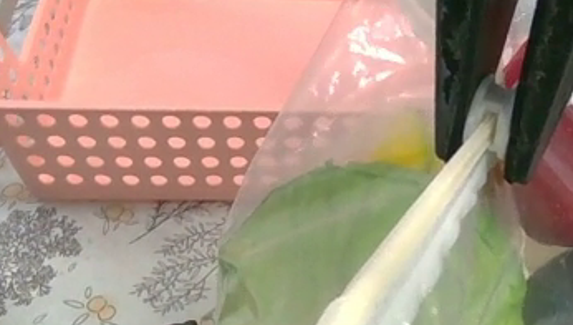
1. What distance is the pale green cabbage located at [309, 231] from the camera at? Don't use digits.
one hundred ninety millimetres
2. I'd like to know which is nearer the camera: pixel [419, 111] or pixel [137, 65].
pixel [419, 111]
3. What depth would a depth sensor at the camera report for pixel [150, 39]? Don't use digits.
five hundred twenty-two millimetres
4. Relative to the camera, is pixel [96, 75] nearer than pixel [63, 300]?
no
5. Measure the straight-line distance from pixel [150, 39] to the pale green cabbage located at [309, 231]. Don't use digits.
three hundred sixty millimetres
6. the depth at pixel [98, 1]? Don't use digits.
five hundred forty-nine millimetres
